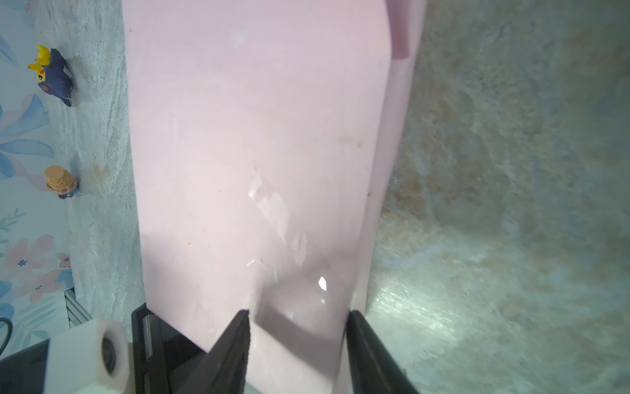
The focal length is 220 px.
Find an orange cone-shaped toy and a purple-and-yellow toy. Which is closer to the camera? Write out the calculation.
Orange cone-shaped toy: at (61, 181), depth ≈ 36.1 cm
Purple-and-yellow toy: at (52, 76), depth ≈ 32.2 cm
Comparison: 32.2 < 36.1
Closer to the camera: purple-and-yellow toy
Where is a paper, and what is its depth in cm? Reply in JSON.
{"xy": [255, 136], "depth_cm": 8.2}
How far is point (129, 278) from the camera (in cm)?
34.5
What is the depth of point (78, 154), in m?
0.38
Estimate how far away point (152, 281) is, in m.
0.14
